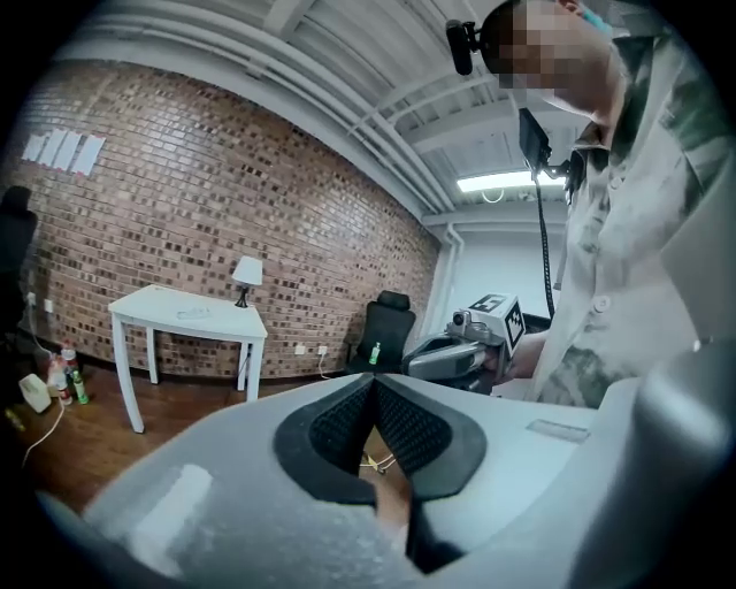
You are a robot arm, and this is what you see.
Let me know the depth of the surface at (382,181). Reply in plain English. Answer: 1.84m from the camera.
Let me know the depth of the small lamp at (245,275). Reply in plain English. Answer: 1.00m from the camera.
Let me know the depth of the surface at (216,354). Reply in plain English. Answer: 1.03m from the camera.
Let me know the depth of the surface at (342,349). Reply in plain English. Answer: 1.88m from the camera.
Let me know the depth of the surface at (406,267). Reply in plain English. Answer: 2.44m from the camera.
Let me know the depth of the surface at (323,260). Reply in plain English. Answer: 1.57m from the camera.
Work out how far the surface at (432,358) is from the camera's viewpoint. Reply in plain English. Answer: The surface at (432,358) sits about 0.18m away.
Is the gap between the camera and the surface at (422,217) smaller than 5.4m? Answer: Yes.
